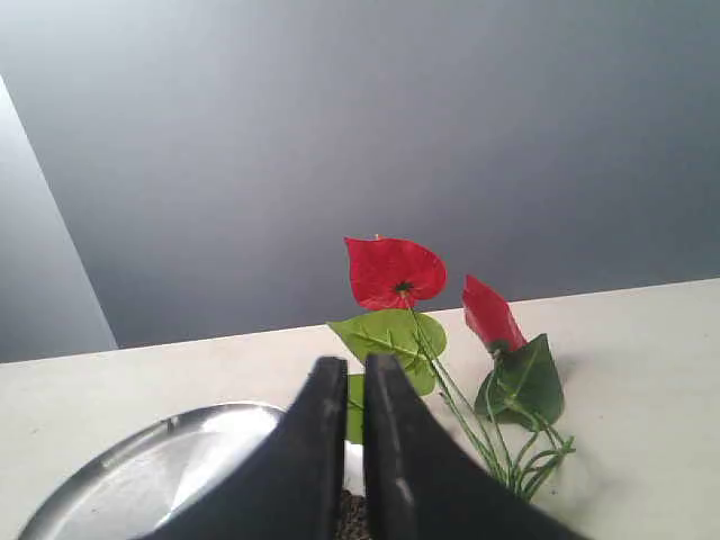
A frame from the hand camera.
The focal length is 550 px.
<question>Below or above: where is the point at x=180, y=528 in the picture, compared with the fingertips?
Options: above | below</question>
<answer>below</answer>
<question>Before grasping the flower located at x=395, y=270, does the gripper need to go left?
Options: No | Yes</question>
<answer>No</answer>
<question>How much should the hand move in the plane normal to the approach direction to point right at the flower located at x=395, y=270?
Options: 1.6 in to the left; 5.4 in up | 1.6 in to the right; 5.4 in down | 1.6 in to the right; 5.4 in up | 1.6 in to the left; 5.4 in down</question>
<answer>1.6 in to the right; 5.4 in down</answer>
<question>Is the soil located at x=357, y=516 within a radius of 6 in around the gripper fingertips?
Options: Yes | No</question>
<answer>No</answer>
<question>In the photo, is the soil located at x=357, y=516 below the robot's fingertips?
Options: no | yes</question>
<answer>yes</answer>
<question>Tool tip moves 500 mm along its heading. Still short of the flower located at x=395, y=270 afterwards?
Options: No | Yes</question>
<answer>No</answer>
